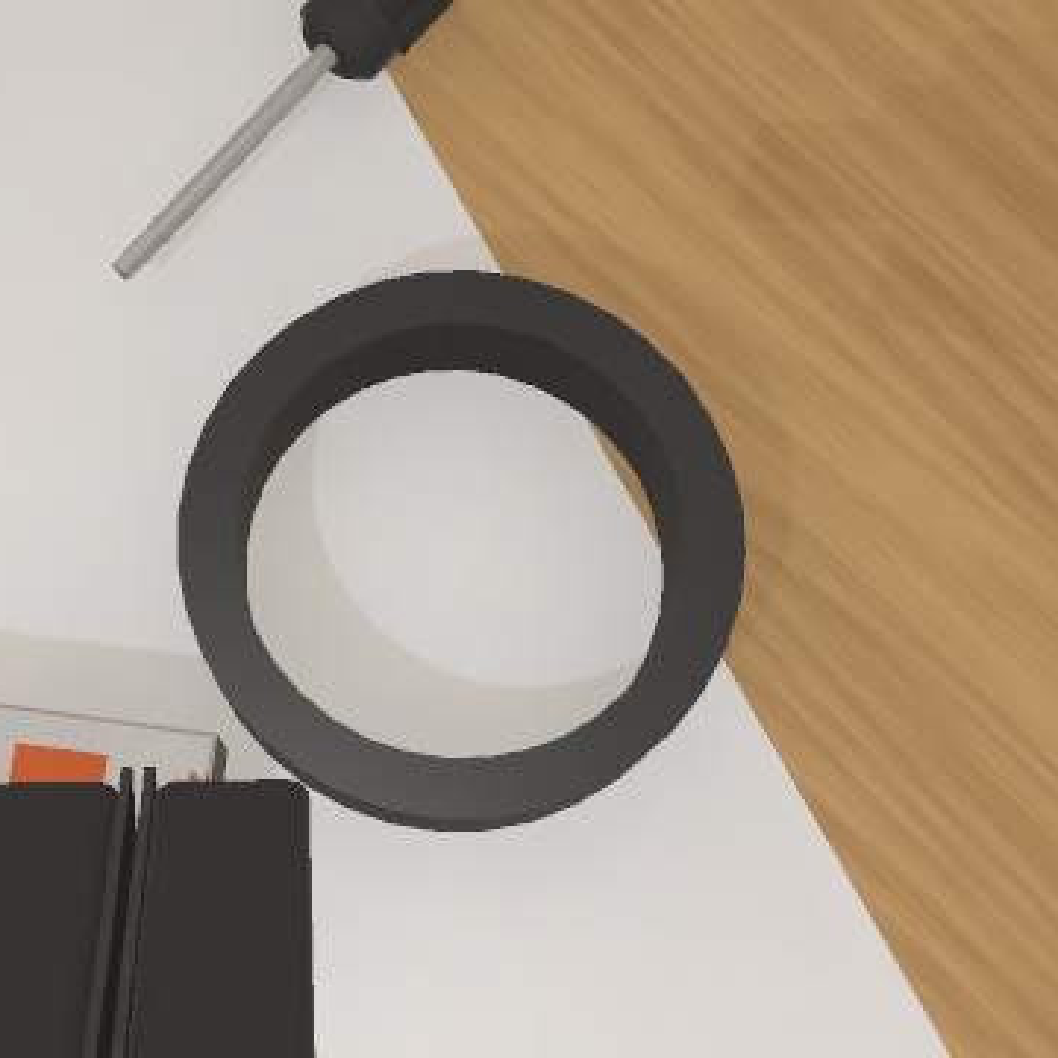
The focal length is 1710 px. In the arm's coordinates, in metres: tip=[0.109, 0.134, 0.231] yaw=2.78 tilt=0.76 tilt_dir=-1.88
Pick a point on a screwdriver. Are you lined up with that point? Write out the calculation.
Screwdriver: pixel (333, 48)
Where the gripper would land, going straight down: (287, 932)
Offset right in the picture ≈ 0.011 m
Offset up in the picture ≈ 0.163 m
Picture right, in the arm's axes = (cos(yaw), sin(yaw)) = (cos(2.78), sin(2.78)) = (-0.935, 0.354)
Picture up, in the arm's axes = (-sin(yaw), cos(yaw)) = (-0.354, -0.935)
Move = offset right × picture right + offset up × picture up = 0.011 × (-0.935, 0.354) + 0.163 × (-0.354, -0.935) = (-0.068, -0.149) m
New position = tip + move = (0.109, 0.134) + (-0.068, -0.149) = (0.041, -0.015) m
Distance to move = √((-0.068)² + (-0.149)²) = 0.164 m
Lined up (within 0.02 m)? 0.164 ≥ 0.02, so no
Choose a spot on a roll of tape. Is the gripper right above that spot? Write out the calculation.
Roll of tape: pixel (527, 354)
Where the gripper would land, going straight down: (287, 932)
Offset right in the picture ≈ 0.044 m
Offset up in the picture ≈ 0.100 m
Picture right, in the arm's axes = (cos(yaw), sin(yaw)) = (cos(2.78), sin(2.78)) = (-0.935, 0.354)
Picture up, in the arm's axes = (-sin(yaw), cos(yaw)) = (-0.354, -0.935)
Move = offset right × picture right + offset up × picture up = 0.044 × (-0.935, 0.354) + 0.100 × (-0.354, -0.935) = (-0.077, -0.078) m
New position = tip + move = (0.109, 0.134) + (-0.077, -0.078) = (0.032, 0.056) m
Distance to move = √((-0.077)² + (-0.078)²) = 0.110 m
Lined up (within 0.02 m)? 0.110 ≥ 0.02, so no
